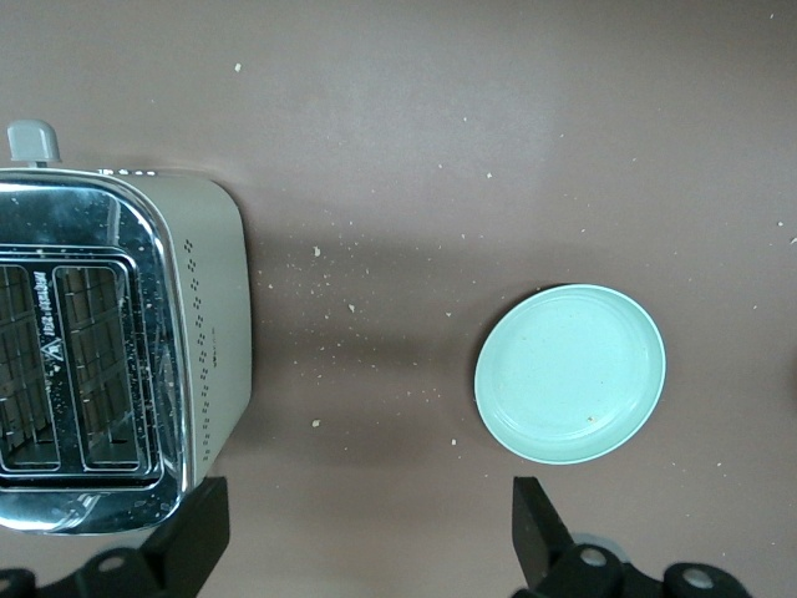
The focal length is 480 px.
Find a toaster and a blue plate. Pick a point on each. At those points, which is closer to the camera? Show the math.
Toaster: at (126, 320), depth ≈ 29.5 cm
Blue plate: at (570, 366), depth ≈ 51.0 cm
Comparison: 29.5 < 51.0
Closer to the camera: toaster
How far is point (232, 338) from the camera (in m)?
0.41
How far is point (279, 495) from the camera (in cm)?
54.1
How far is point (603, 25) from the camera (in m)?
0.43
